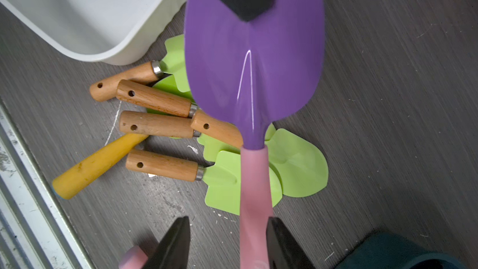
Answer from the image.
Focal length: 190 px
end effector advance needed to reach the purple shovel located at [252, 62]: 4 centimetres.
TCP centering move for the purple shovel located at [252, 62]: 1 centimetre right, then 7 centimetres up.
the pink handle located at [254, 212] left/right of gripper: Right.
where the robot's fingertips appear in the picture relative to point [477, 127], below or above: Below.
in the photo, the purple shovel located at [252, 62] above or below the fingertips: Above.
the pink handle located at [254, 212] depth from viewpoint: 11 centimetres.
